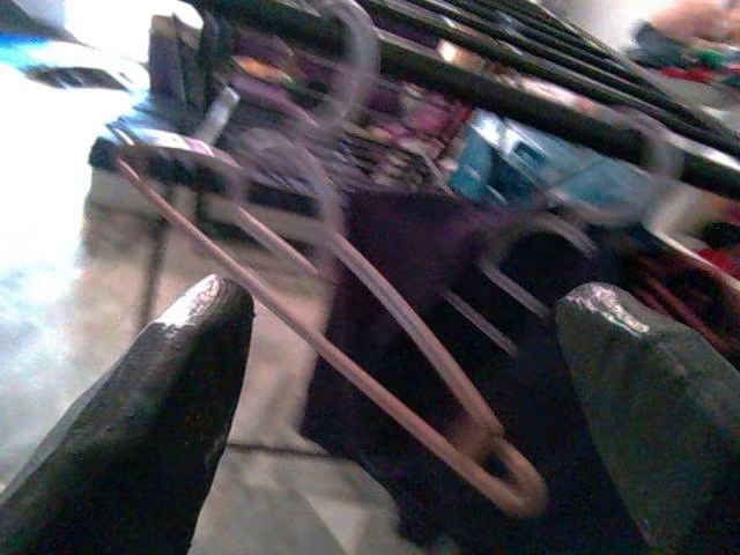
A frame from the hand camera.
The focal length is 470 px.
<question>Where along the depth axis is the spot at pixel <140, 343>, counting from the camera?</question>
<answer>about 0.071 meters</answer>
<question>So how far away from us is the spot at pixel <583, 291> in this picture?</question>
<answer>about 0.096 meters</answer>
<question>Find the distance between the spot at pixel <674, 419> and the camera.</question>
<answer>about 0.068 meters</answer>
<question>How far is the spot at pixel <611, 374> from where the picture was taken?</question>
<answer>about 0.083 meters</answer>
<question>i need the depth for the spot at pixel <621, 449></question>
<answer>about 0.081 meters</answer>
